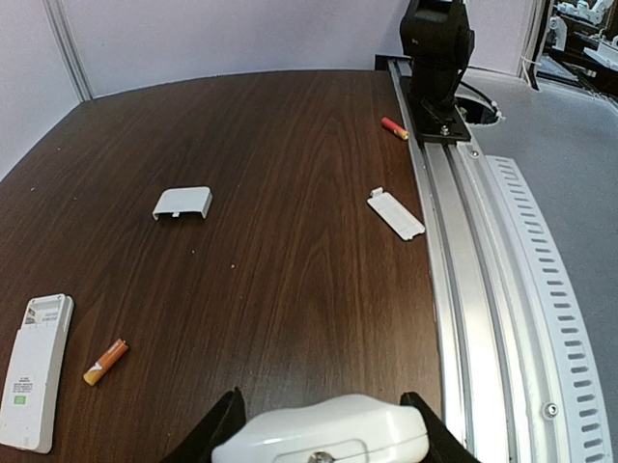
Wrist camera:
(1) Assess if the point at [519, 440] is at a larger distance from the camera than the point at [371, 265]. True or false?
Solution: false
(2) nearer the camera? the point at [397, 257] or the point at [161, 438]
Solution: the point at [161, 438]
(3) Does the point at [527, 87] appear deeper in the image than the point at [202, 61]? True or false?
Solution: false
(4) Guess how far the point at [124, 387] is from the lens. In cm, please.
Solution: 18.5 cm
